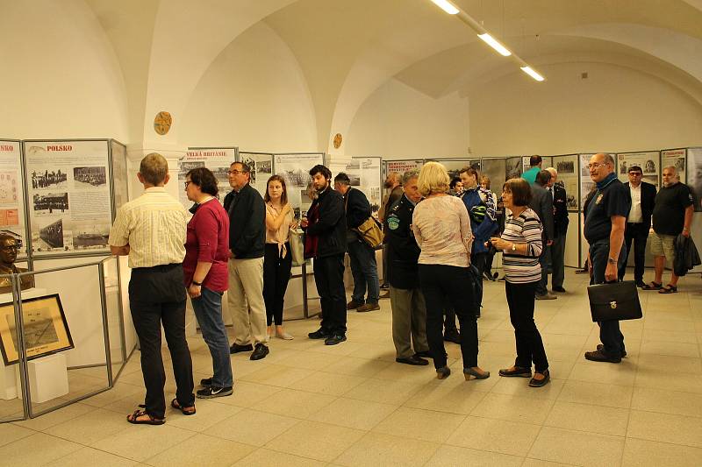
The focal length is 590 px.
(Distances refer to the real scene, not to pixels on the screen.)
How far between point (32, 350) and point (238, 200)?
187 centimetres

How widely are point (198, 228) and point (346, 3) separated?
4127mm

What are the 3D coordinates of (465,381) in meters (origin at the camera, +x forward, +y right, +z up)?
(4.30, 0.84, -1.08)

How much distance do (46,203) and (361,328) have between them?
3.15 m

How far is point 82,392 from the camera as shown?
439 cm

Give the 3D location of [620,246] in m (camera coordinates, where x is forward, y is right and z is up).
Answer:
(4.41, 2.02, -0.10)

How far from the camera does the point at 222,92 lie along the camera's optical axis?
718 cm

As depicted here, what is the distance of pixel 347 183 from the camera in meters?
6.47

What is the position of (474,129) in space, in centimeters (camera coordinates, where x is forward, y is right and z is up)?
(1220, 256, 216)

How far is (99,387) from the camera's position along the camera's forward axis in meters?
4.48

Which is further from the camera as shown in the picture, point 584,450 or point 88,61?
point 88,61

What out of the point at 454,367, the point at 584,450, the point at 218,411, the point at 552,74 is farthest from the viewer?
the point at 552,74

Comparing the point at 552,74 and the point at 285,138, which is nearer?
the point at 285,138

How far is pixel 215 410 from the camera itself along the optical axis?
13.0 feet

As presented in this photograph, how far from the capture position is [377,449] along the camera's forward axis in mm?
3246

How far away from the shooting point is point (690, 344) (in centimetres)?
508

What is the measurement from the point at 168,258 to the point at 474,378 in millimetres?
2351

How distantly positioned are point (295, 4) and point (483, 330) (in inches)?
171

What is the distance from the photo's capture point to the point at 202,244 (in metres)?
3.85

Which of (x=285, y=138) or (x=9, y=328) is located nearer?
(x=9, y=328)

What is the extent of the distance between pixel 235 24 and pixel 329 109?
8.12 ft

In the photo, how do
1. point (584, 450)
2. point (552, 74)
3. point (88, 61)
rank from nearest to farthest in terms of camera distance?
1. point (584, 450)
2. point (88, 61)
3. point (552, 74)

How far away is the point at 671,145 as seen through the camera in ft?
33.8
